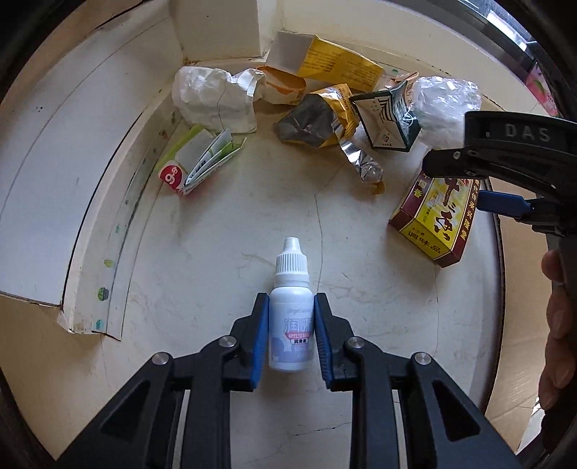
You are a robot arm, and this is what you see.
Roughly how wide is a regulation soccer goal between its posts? About 7.3 metres (24 feet).
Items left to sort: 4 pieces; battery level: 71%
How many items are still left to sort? 4 pieces
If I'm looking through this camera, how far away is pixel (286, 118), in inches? 6.1 inches
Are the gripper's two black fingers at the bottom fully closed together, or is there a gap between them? Open, with a gap between them.
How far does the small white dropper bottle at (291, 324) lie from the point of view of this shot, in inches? 4.1 inches
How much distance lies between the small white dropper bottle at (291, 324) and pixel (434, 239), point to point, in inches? 4.2 inches
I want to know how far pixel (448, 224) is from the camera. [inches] 4.9 inches
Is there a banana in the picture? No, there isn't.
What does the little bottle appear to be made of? Plastic.
